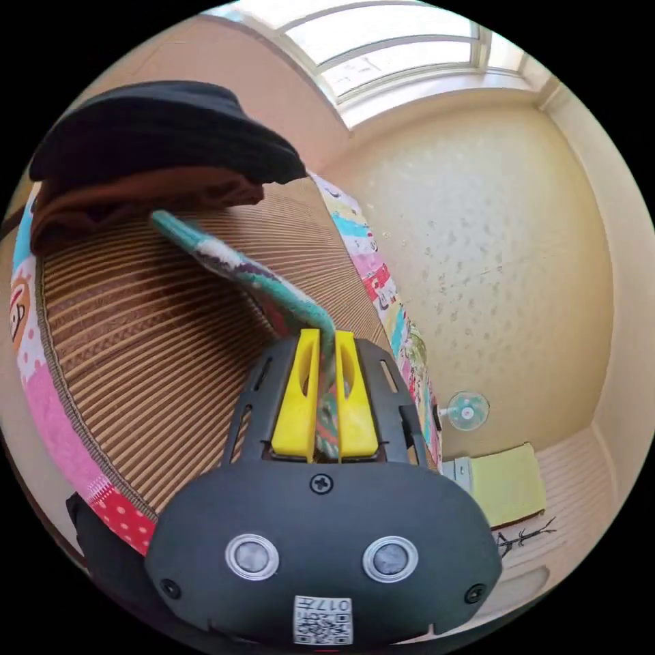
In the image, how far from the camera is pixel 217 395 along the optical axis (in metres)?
0.23

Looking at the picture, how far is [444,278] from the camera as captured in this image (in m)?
1.43

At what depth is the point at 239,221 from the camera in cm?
33.2

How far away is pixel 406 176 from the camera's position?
4.013 feet

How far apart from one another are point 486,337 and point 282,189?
189.8cm

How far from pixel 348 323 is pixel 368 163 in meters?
1.64

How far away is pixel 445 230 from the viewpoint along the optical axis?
1.28 metres

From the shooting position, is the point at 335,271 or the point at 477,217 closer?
the point at 335,271

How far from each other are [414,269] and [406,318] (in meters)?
0.43

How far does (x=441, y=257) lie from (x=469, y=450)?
2.40 m

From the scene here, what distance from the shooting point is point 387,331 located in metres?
1.00

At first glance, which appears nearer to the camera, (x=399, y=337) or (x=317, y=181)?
(x=317, y=181)

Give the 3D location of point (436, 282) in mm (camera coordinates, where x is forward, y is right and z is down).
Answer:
(1474, 905, -444)

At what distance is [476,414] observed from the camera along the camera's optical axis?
4.497 feet

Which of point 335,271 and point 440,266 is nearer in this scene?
point 335,271

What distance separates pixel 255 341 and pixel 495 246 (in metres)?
1.85

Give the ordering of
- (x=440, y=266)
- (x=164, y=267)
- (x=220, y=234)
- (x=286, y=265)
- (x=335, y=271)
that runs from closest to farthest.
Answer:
(x=164, y=267) < (x=220, y=234) < (x=286, y=265) < (x=335, y=271) < (x=440, y=266)

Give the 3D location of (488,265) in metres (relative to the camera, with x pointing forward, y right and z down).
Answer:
(1.222, 1.320, -0.580)

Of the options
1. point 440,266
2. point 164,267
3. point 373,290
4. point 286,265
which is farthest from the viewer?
point 440,266

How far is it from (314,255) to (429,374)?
1.74 metres

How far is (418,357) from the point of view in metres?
1.40

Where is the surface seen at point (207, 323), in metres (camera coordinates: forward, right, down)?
(0.241, -0.175, -0.016)

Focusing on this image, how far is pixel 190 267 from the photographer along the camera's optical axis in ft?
0.77
